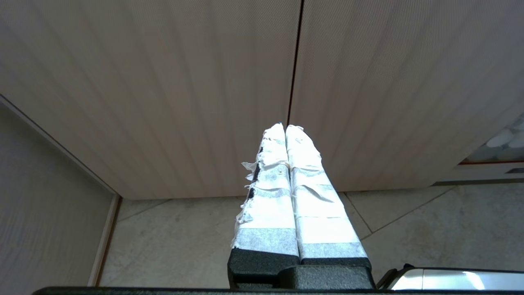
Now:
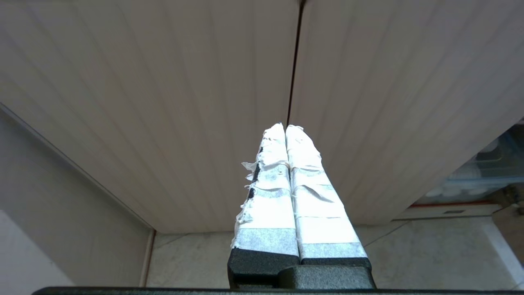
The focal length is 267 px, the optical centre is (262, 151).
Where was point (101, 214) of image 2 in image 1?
[13, 152]
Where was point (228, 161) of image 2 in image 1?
[196, 19]
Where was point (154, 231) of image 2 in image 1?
[120, 198]
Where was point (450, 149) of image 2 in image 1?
out of view
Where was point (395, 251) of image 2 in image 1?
[440, 224]
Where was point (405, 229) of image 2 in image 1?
[450, 196]
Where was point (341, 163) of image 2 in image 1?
[401, 36]
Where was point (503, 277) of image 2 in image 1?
out of view
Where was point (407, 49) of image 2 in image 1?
out of view
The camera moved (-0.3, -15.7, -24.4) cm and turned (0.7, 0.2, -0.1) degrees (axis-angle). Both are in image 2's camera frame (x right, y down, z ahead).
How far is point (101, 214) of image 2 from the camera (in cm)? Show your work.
Match in image 1: (13, 152)
Lens distortion: small
Corrected for the turn = (13, 152) rotated by (-0.7, -0.2, 0.1) degrees = (11, 155)
Parallax in x = 11 - 101 = -90 px
Pixels from centre = 11 - 262 = -251 px
Depth = (focal length × move right - pixels from centre × move ahead) / parallax = (267 × (-0.3) - (-251) × (-24.4)) / (-90) = (-80.1 - 6124.4) / (-90) = -6204.5 / (-90) = 68.9 cm
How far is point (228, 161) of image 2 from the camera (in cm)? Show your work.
Match in image 1: (196, 19)
Lens distortion: small
Corrected for the turn = (196, 19) rotated by (-0.7, -0.2, 0.1) degrees = (196, 23)
Parallax in y = 23 - 161 = -138 px
Pixels from centre = 23 - 151 = -128 px
Depth = (focal length × move down - pixels from centre × move ahead) / parallax = (267 × (-15.7) - (-128) × (-24.4)) / (-138) = (-4191.9 - 3123.2) / (-138) = -7315.1 / (-138) = 53.0 cm
